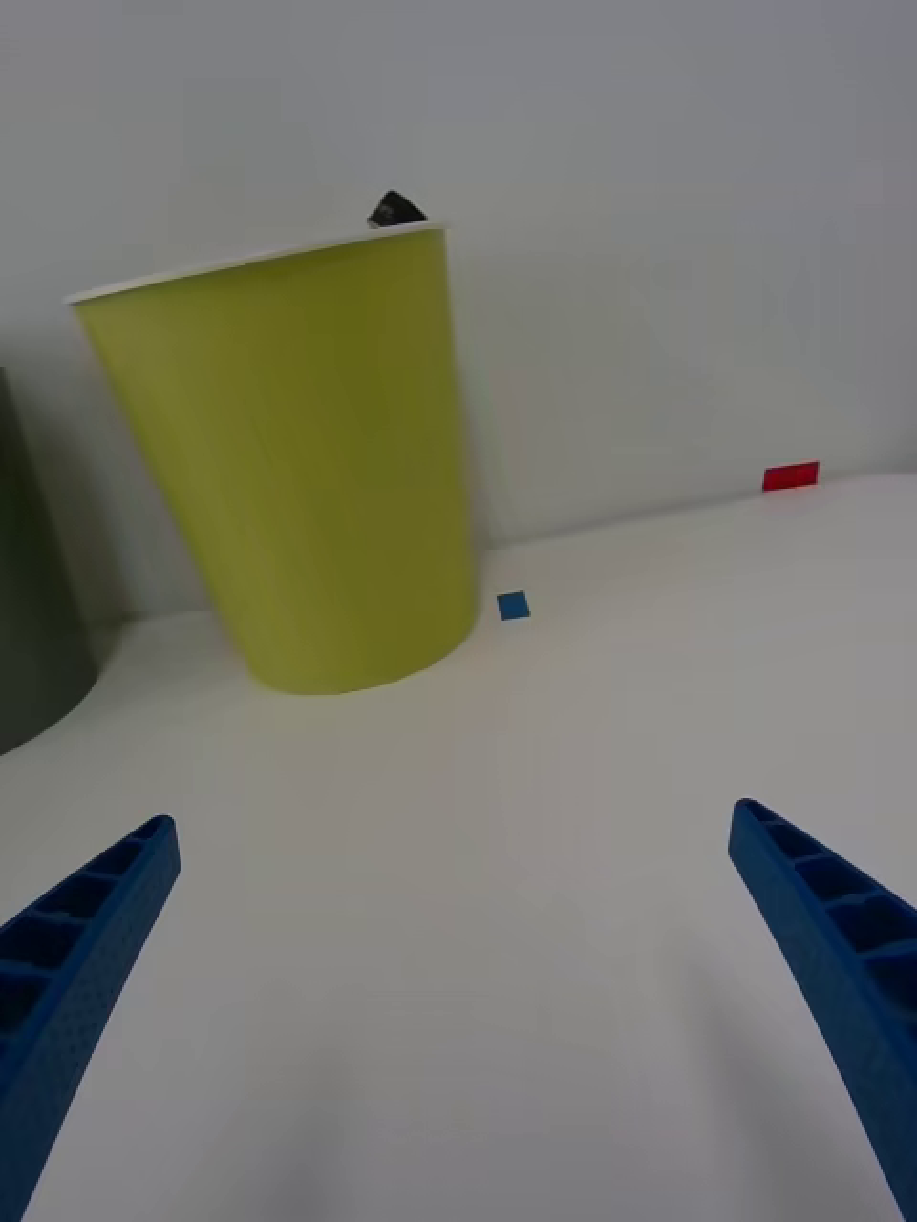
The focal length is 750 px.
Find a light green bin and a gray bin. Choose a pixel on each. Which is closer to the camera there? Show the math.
Light green bin: at (314, 466), depth ≈ 36.7 cm
Gray bin: at (29, 611), depth ≈ 44.1 cm
Depths: 36.7 < 44.1
Answer: light green bin
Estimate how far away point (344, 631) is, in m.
0.414
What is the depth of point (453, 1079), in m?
0.221
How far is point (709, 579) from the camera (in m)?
0.480
